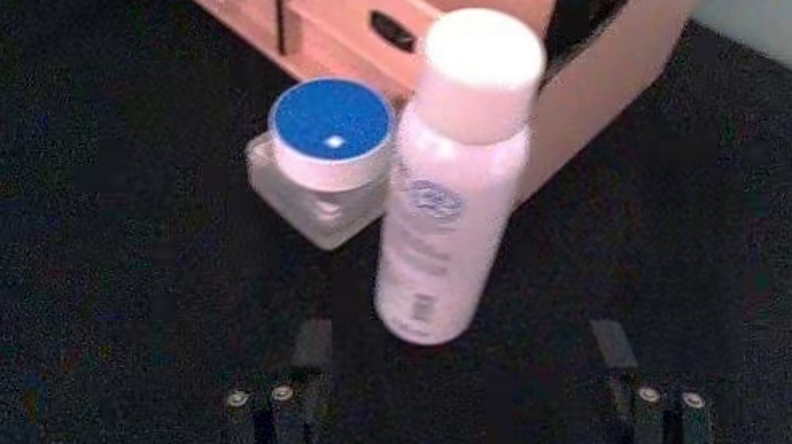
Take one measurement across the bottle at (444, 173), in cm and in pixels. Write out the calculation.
Physical size ≈ 4.0 cm
Edge pixels: (394, 160), (515, 193)
Size in pixels = √((515 - 394)² + (193 - 160)²) = 125 px
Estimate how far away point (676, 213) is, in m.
0.338
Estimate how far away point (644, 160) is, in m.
0.362
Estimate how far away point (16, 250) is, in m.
0.273
